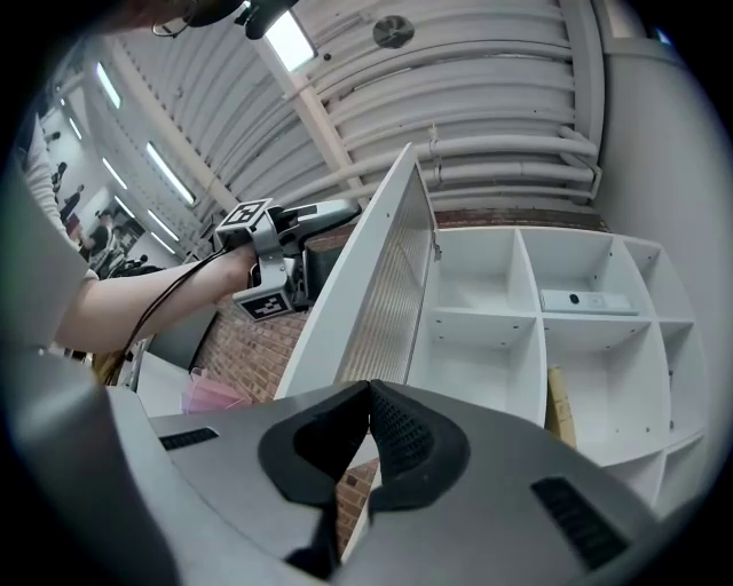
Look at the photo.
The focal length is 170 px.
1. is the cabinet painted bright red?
no, it's white
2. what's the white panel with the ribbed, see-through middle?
an open cabinet door
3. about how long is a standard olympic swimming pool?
an olympic swimming pool is 50 metres long.
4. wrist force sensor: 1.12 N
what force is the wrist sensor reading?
the wrist force sensor reads 1.12 N.
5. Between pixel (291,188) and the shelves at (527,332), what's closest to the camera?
the shelves at (527,332)
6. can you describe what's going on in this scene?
a white cabinet with several compartments stands open in a big indoor space with pipes and long lights overhead. a person's arm with a marker-covered device on it is by the open door, and black gripper jaws show in the foreground. most of the compartments in view look empty, and there are people in the background on the left.
